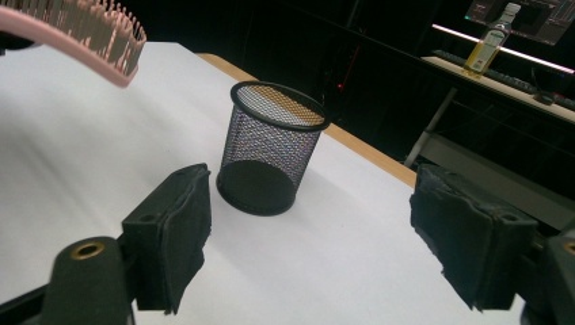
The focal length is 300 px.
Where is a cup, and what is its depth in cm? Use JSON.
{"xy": [275, 144], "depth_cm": 23.8}
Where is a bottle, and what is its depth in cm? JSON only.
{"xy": [490, 35], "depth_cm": 102.1}
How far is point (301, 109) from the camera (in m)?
0.283
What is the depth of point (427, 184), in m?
0.091
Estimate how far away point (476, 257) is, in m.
0.071
